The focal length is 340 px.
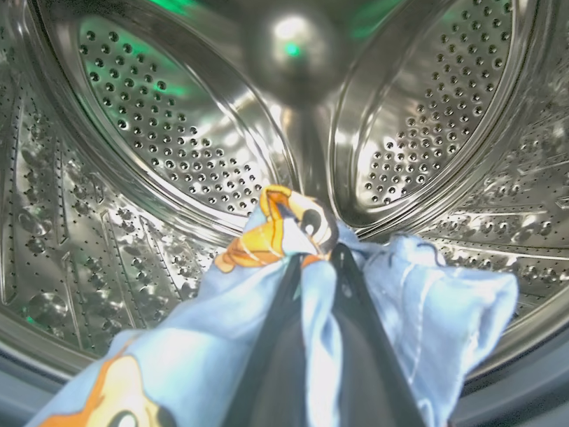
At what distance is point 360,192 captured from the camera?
1.455ft

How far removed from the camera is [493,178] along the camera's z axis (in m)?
0.351

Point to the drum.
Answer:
(164,122)

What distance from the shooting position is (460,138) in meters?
0.374

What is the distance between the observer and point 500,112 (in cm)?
34.6

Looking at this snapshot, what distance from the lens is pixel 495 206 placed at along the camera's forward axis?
329 millimetres

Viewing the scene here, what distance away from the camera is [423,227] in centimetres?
42.8

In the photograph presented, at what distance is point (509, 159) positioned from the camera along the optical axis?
33.4 centimetres

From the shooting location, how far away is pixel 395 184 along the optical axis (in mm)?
434
